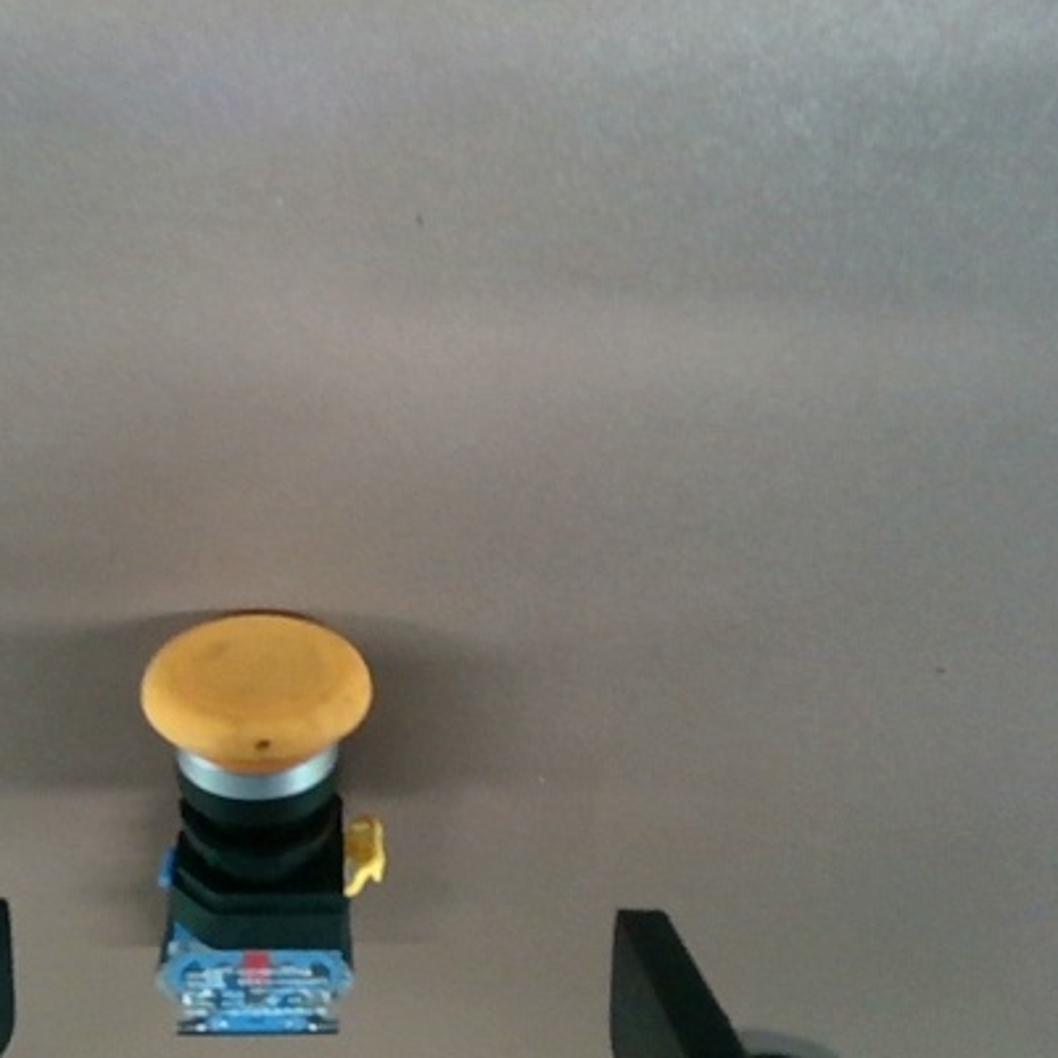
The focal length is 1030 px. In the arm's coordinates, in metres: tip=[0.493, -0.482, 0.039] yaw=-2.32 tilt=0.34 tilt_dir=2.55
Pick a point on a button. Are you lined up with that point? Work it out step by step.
Button: at (257, 821)
Where the gripper would land: (313, 872)
Gap right in the picture ≈ -0.009 m
Gap up in the picture ≈ 0.013 m
Picture right, in the arm's axes = (cos(yaw), sin(yaw)) = (cos(-2.32), sin(-2.32)) = (-0.681, -0.732)
Picture up, in the arm's axes = (-sin(yaw), cos(yaw)) = (0.732, -0.681)
Move = gap right · picture right + gap up · picture up = -0.009 · (-0.681, -0.732) + 0.013 · (0.732, -0.681) = (0.016, -0.002) m
New position = tip + move = (0.493, -0.482) + (0.016, -0.002) = (0.509, -0.484) m
Length of the move = √(0.016² + (-0.002)²) = 0.016 m
Lined up (within 0.02 m)? 0.016 < 0.02, so yes
